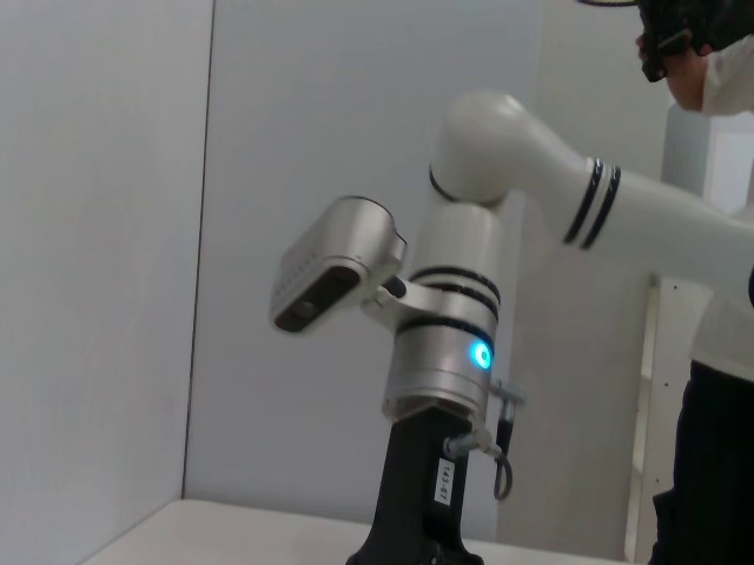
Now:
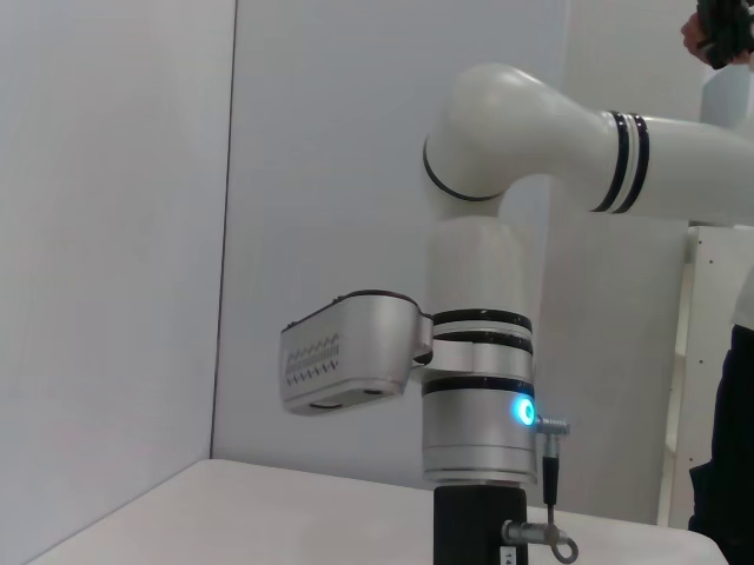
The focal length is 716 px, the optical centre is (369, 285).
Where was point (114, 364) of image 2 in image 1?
[87, 413]
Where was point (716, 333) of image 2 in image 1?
[681, 356]
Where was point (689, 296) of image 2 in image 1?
[654, 319]
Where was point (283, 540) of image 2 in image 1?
out of view
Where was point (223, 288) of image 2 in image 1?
[196, 328]
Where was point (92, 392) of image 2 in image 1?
[65, 444]
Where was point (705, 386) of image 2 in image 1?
[670, 408]
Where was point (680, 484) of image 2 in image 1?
[645, 508]
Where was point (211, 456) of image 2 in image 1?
[183, 497]
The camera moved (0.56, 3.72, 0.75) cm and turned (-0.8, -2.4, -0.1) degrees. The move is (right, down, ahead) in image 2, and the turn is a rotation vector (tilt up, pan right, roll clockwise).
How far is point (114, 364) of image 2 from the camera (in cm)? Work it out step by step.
Match in image 1: (87, 413)
Lens distortion: small
Without the rotation = (87, 413) rotated by (0.8, 2.4, 0.1) degrees = (122, 400)
Disparity in y = 400 - 364 = 36 px
Pixels from centre = 400 - 285 = 115 px
Depth = (focal length * move down - pixels from centre * move ahead) / disparity = (716 * 3.72 - 115 * 0.75) / 36 = (2663.52 - 86.25) / 36 = 2577.27 / 36 = 71.6 cm
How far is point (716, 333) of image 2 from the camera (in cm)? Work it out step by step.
Match in image 1: (681, 356)
Lens distortion: small
Without the rotation = (681, 356) rotated by (0.8, 2.4, 0.1) degrees = (717, 348)
Disparity in y = 348 - 333 = 15 px
Pixels from centre = 348 - 285 = 63 px
Depth = (focal length * move down - pixels from centre * move ahead) / disparity = (716 * 3.72 - 63 * 0.75) / 15 = (2663.52 - 47.25) / 15 = 2616.27 / 15 = 174.4 cm
